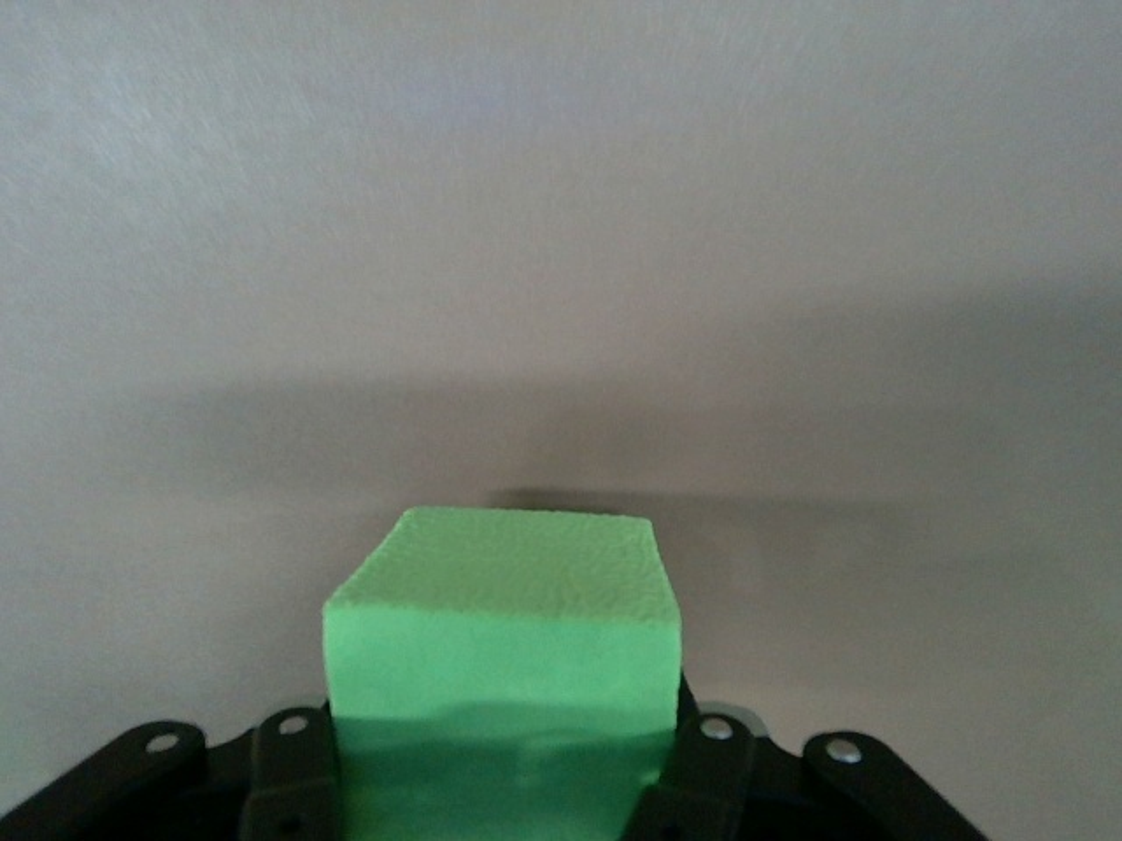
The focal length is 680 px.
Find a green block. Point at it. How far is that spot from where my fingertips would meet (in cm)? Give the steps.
Where the fingertips would meet: pixel (523, 684), depth: about 16.4 cm
Green block: pixel (504, 643), depth: about 10.8 cm
Ahead = object depth - fingertip depth = 10.8 - 16.4 = -5.6 cm
Right of the fingertips: about 0.0 cm
Down from the fingertips: about -2.8 cm
Straight-line distance = sqrt(ahead^2 + right^2 + down^2) = sqrt((-5.6)^2 + 0.0^2 + (-2.8)^2) = 6.3 cm
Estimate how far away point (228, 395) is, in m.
0.18
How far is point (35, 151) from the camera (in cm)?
16.8
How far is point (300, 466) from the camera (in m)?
0.19
